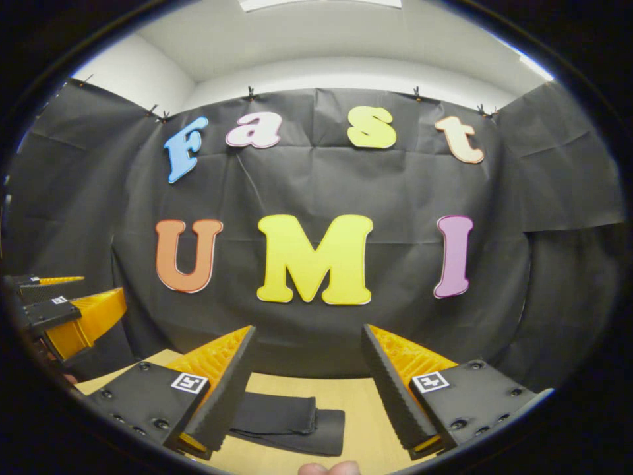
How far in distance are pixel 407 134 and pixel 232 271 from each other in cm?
88.9

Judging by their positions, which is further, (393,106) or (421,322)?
(393,106)

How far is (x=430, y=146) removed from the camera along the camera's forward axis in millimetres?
699

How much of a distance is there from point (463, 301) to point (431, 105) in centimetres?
102.1

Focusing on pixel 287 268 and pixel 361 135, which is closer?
pixel 287 268

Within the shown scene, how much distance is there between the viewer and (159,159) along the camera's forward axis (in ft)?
2.07

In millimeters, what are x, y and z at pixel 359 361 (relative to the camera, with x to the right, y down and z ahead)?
(146, 467, 579)

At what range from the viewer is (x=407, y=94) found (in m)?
0.76

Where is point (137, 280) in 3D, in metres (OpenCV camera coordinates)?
(-0.666, 0.177, 0.559)

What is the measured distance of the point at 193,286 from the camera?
614mm

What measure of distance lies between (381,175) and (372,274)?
1.258 feet

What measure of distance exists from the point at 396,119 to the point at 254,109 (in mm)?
619

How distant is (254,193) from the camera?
66.6 centimetres

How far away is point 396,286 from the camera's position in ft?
1.96

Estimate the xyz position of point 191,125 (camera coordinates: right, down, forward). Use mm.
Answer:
(-538, -565, 677)

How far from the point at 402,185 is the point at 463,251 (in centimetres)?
34.4

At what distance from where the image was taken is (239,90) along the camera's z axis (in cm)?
77.1

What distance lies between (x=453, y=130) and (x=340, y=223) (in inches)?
29.71

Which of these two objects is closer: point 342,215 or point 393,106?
point 342,215

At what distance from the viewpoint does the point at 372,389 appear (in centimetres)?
52.1

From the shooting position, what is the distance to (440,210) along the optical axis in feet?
2.11
